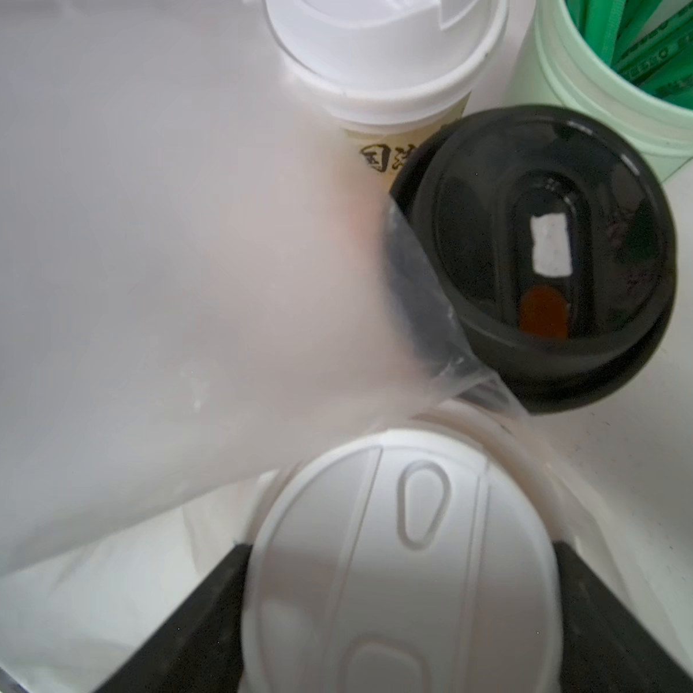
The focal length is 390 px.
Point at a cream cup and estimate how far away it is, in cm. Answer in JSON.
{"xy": [378, 157], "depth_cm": 15.3}
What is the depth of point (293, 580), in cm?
8.0
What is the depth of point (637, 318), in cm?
10.1
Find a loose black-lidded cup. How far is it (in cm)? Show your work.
Location: (534, 257)
Edge pixels: (484, 111), (626, 382)
Apparent size = √((626 - 484)² + (382 - 111)²) = 306 px
True size ≈ 8.1 cm
Depth = focal length × true size / apparent size = 390 × 8.1 / 306 = 10.3 cm
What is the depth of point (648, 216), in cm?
10.6
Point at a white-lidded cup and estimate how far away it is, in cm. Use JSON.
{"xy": [407, 498], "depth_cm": 8.4}
